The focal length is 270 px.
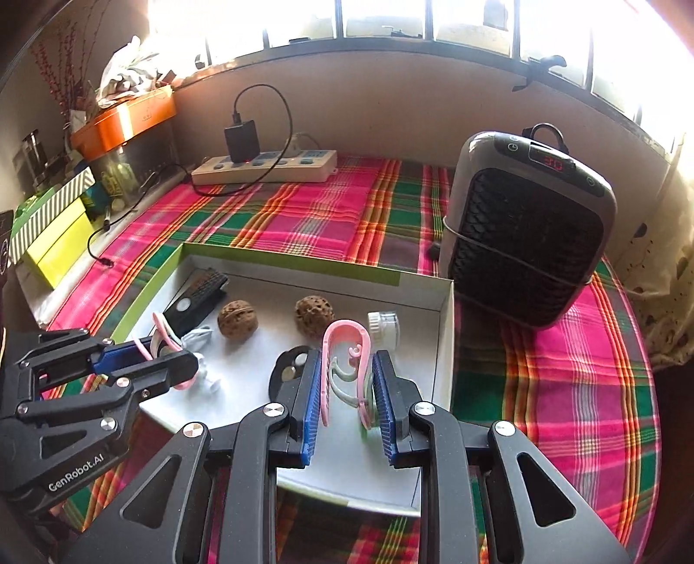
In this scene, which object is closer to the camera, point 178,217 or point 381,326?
point 381,326

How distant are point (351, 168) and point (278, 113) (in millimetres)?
183

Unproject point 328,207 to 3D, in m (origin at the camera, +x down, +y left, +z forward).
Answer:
(-0.099, 0.019, 0.306)

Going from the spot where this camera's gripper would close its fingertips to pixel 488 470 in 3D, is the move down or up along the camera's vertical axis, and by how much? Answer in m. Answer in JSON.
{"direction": "down", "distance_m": 0.018}

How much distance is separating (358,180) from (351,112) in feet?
0.455

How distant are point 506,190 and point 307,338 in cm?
16.4

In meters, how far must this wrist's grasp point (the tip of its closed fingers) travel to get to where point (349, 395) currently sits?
0.017

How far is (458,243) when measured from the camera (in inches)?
6.60

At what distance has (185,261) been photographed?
22.7 centimetres

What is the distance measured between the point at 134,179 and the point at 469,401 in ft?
2.086

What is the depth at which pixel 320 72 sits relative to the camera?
1.070 feet

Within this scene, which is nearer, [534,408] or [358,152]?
[534,408]

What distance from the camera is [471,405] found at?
14.9 cm

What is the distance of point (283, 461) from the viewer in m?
0.065

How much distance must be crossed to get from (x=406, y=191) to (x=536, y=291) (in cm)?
23.3

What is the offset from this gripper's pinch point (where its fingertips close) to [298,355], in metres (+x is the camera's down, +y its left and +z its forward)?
(0.003, 0.030, 0.031)

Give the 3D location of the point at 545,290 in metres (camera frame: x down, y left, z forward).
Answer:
(0.000, -0.134, 0.142)

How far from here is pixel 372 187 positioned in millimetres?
341

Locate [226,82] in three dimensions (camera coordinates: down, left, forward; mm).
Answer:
(-397, 226, 354)

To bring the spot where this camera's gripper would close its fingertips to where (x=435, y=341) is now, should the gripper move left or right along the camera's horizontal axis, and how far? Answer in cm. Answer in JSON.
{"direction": "right", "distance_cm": 6.3}

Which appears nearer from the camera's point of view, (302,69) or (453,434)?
(453,434)

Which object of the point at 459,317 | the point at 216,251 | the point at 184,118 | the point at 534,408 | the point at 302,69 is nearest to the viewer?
the point at 534,408

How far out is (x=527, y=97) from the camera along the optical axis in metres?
0.252

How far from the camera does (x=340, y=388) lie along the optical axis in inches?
4.71

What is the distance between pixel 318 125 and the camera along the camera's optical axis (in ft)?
1.309

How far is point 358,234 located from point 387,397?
20.5cm

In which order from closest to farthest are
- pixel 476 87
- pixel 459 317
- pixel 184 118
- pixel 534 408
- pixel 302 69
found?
1. pixel 534 408
2. pixel 459 317
3. pixel 476 87
4. pixel 302 69
5. pixel 184 118
